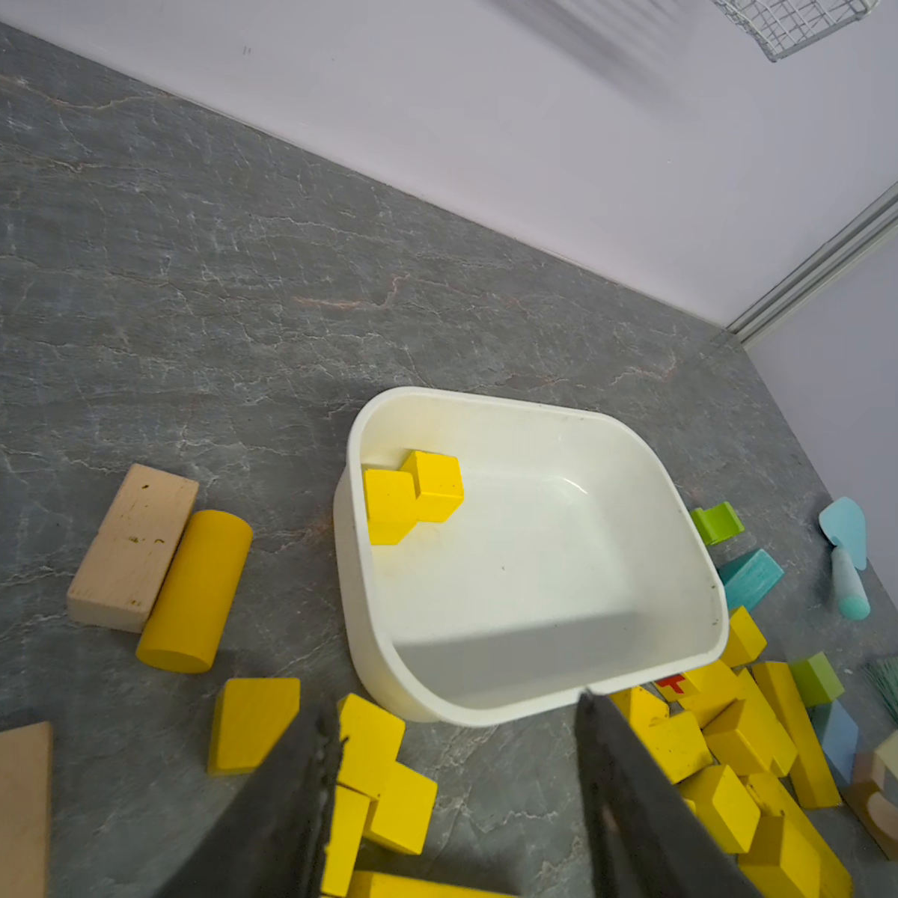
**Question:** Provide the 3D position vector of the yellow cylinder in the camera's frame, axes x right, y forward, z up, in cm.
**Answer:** -10.6, 20.1, -7.6

